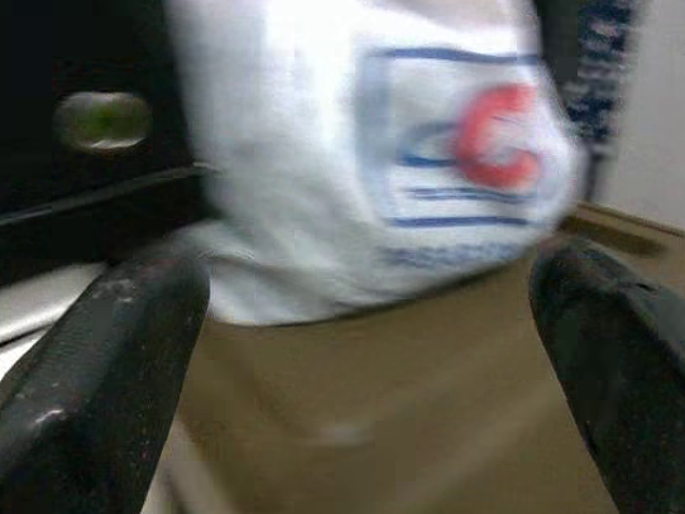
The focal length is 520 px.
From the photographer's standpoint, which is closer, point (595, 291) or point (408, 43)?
point (595, 291)

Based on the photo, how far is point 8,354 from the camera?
258mm

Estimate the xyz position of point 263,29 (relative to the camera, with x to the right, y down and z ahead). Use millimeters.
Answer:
(-44, -126, 279)

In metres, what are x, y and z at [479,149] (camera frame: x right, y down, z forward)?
(0.082, -0.064, 0.305)

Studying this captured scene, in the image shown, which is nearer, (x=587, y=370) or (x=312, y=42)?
(x=587, y=370)

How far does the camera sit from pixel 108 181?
262 millimetres

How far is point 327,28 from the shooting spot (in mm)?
284

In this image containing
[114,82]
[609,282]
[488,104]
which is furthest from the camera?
[488,104]

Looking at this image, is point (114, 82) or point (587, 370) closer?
point (587, 370)

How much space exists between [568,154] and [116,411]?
0.329m

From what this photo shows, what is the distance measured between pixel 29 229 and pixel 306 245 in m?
0.138

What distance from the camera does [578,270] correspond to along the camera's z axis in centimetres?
8.4

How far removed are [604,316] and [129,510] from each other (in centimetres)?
7.2

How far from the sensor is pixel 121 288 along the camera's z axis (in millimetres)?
73

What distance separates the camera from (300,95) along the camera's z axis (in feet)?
0.909

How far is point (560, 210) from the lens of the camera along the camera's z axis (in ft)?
1.115

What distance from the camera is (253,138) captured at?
0.274 m

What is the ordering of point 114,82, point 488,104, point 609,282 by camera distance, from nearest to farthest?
point 609,282 → point 114,82 → point 488,104

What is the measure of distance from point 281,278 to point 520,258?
6.47 inches

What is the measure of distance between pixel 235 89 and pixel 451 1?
140mm

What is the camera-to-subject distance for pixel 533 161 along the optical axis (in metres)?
0.318

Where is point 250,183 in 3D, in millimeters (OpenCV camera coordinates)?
(-50, -40, 278)

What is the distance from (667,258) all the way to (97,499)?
0.367 meters
